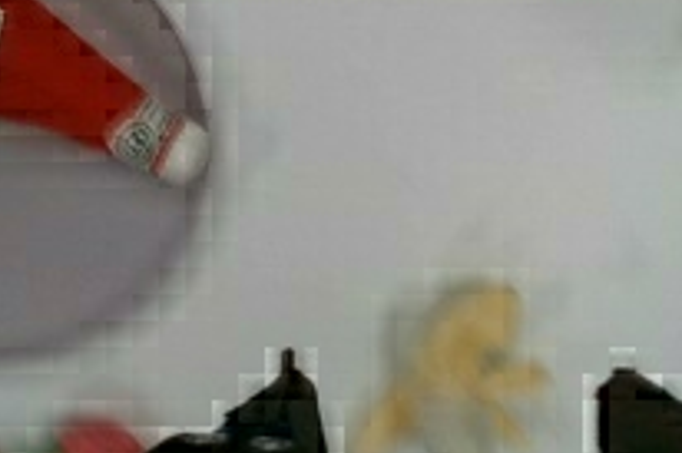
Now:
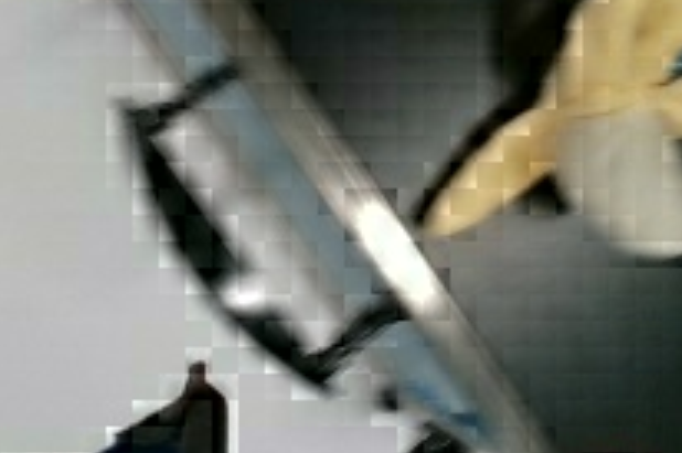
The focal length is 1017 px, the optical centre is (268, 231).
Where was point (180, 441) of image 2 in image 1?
on the gripper
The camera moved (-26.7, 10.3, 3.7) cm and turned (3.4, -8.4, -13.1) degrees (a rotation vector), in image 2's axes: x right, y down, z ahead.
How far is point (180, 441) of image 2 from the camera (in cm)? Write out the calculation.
In image 1: it moves with the camera, so can't triangulate
Depth by eye ≈ 13.2 cm
